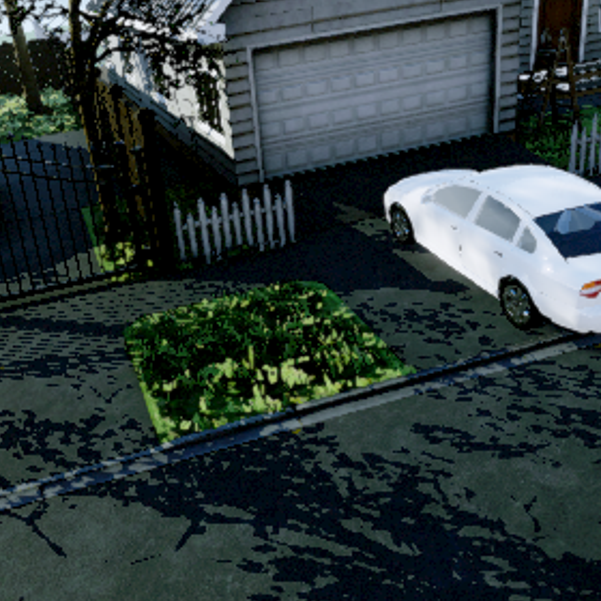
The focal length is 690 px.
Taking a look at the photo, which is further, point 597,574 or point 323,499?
point 323,499

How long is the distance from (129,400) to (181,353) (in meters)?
1.01

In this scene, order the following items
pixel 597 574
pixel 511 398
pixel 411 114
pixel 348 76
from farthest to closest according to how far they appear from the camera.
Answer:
1. pixel 411 114
2. pixel 348 76
3. pixel 511 398
4. pixel 597 574

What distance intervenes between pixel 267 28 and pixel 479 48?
4496 millimetres

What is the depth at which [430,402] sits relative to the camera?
785cm

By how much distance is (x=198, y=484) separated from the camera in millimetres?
6804

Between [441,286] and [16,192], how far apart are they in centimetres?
1044

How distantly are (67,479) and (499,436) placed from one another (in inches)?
171

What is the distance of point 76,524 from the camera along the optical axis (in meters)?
6.35

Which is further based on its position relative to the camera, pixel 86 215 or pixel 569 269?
pixel 86 215

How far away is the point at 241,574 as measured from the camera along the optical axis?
5834mm

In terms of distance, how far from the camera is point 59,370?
857 cm

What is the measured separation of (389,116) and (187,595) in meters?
10.3

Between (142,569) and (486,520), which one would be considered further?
(486,520)

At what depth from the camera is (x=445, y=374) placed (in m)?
8.32

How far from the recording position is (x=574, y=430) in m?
7.33

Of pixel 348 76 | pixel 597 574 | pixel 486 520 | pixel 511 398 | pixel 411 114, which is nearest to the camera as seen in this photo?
pixel 597 574

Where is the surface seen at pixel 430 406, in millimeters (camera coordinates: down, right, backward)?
(1106, 1324, -7771)

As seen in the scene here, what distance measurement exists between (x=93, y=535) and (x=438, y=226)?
249 inches

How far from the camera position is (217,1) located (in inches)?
442

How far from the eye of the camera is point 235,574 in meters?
5.84

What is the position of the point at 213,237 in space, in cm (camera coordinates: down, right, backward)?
(-112, -155, -1176)

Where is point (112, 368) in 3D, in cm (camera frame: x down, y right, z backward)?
(85, -242, -856)
